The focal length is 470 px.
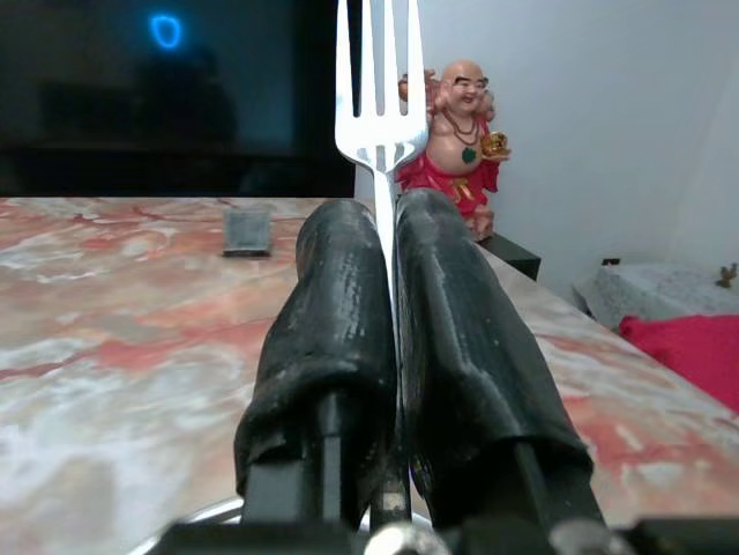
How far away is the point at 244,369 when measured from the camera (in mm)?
371

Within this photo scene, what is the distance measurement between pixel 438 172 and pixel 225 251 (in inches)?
31.04

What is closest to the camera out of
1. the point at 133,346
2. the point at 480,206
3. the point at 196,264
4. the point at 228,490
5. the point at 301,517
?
the point at 301,517

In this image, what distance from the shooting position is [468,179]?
127.3 centimetres

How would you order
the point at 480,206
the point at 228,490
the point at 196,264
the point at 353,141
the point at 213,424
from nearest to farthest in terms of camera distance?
the point at 353,141 < the point at 228,490 < the point at 213,424 < the point at 196,264 < the point at 480,206

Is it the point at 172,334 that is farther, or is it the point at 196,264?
the point at 196,264

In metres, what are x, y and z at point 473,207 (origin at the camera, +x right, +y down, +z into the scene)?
(0.301, -0.172, 1.271)

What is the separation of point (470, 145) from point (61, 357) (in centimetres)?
106.8

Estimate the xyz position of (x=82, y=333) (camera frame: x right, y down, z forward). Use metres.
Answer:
(-0.248, 0.056, 0.401)

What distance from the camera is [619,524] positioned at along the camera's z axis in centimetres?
26.1

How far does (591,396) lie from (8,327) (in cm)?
50.1

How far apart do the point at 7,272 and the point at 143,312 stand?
0.628ft

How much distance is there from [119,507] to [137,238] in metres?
0.454

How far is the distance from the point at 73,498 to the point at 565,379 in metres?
0.363

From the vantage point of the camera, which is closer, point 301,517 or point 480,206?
point 301,517

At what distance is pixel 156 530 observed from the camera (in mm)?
236

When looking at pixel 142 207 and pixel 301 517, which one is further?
pixel 142 207

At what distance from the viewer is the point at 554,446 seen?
6.5 centimetres

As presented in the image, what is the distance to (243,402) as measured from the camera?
333 millimetres

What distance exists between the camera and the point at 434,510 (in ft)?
0.243

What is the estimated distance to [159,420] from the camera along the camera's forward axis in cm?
31.0

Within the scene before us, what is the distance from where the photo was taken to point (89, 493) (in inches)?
9.98

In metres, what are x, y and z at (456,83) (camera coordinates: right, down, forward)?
(0.236, -0.478, 1.179)
